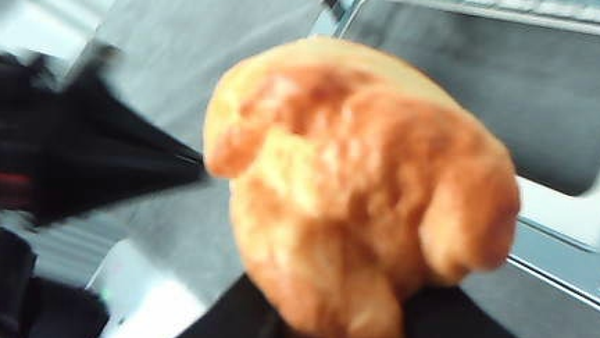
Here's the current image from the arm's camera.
the bread width across = 4.3 centimetres.
depth to the bread = 8.3 centimetres.
